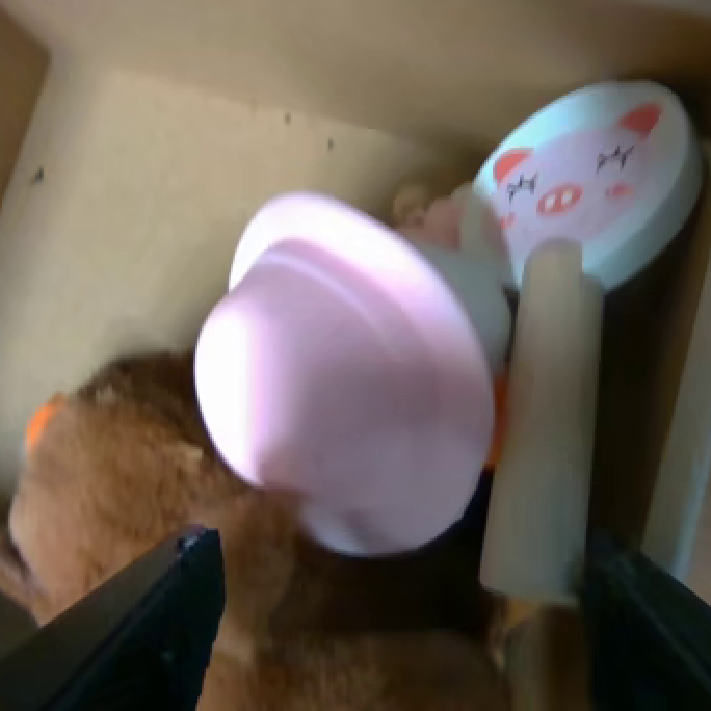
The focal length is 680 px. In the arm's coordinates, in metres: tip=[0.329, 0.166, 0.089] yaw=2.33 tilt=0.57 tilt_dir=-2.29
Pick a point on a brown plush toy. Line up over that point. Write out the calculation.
Brown plush toy: pixel (352, 635)
Going straight down, the gripper lands at: (399, 562)
Gap right in the image ≈ -0.009 m
Gap up in the image ≈ -0.014 m
Image right, in the arm's axes = (cos(yaw), sin(yaw)) = (cos(2.33), sin(2.33)) = (-0.688, 0.725)
Image up, in the arm's axes = (-sin(yaw), cos(yaw)) = (-0.725, -0.688)
Move = gap right × image right + gap up × image up = -0.009 × (-0.688, 0.725) + (-0.014) × (-0.725, -0.688) = (0.016, 0.003) m
New position = tip + move = (0.329, 0.166) + (0.016, 0.003) = (0.345, 0.169) m
Distance to move = √(0.016² + 0.003²) = 0.016 m
Already lined up (within 0.02 m)? 0.016 < 0.02, so yes
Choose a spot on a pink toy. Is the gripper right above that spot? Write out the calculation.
Pink toy: pixel (344, 364)
Going straight down, the gripper lands at: (399, 562)
Gap right in the image ≈ -0.009 m
Gap up in the image ≈ 0.032 m
Image right, in the arm's axes = (cos(yaw), sin(yaw)) = (cos(2.33), sin(2.33)) = (-0.688, 0.725)
Image up, in the arm's axes = (-sin(yaw), cos(yaw)) = (-0.725, -0.688)
Move = gap right × image right + gap up × image up = -0.009 × (-0.688, 0.725) + 0.032 × (-0.725, -0.688) = (-0.017, -0.029) m
New position = tip + move = (0.329, 0.166) + (-0.017, -0.029) = (0.312, 0.137) m
Distance to move = √((-0.017)² + (-0.029)²) = 0.034 m
Lined up (within 0.02 m)? 0.034 ≥ 0.02, so no
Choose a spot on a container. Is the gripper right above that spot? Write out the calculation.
Container: pixel (30, 125)
Going straight down, the gripper lands at: (399, 562)
Gap right in the image ≈ -0.120 m
Gap up in the image ≈ 0.114 m
Image right, in the arm's axes = (cos(yaw), sin(yaw)) = (cos(2.33), sin(2.33)) = (-0.688, 0.725)
Image up, in the arm's axes = (-sin(yaw), cos(yaw)) = (-0.725, -0.688)
Move = gap right × image right + gap up × image up = -0.120 × (-0.688, 0.725) + 0.114 × (-0.725, -0.688) = (0.000, -0.165) m
New position = tip + move = (0.329, 0.166) + (0.000, -0.165) = (0.329, 0.001) m
Distance to move = √(0.000² + (-0.165)²) = 0.165 m
Lined up (within 0.02 m)? 0.165 ≥ 0.02, so no
